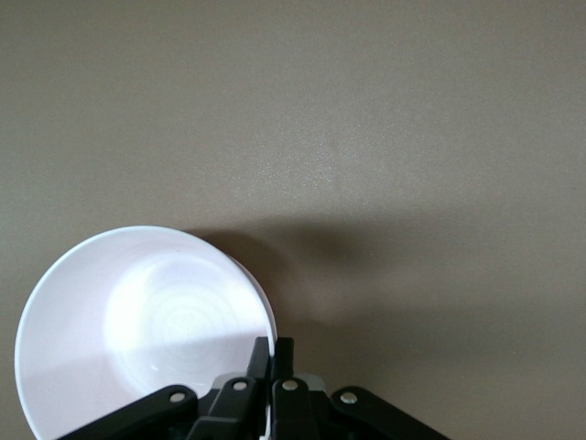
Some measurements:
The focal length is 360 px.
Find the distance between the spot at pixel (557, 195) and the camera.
18.0 cm
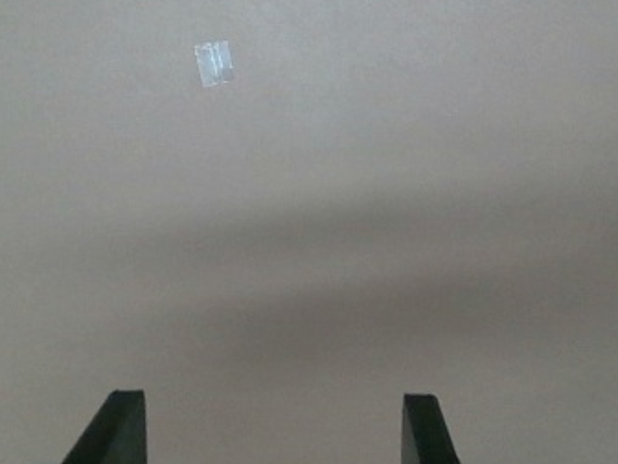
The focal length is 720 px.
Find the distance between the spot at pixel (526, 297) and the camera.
53.5 cm
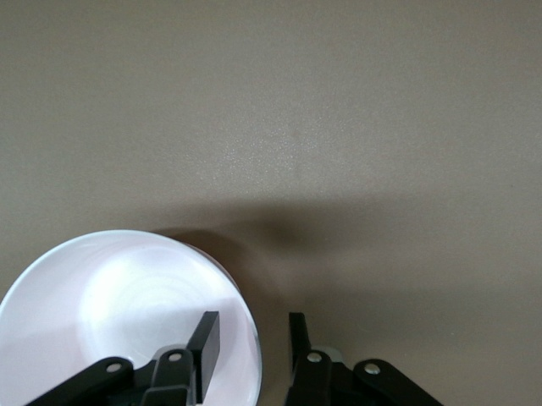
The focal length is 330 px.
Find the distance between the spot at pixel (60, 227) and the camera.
18.6 cm
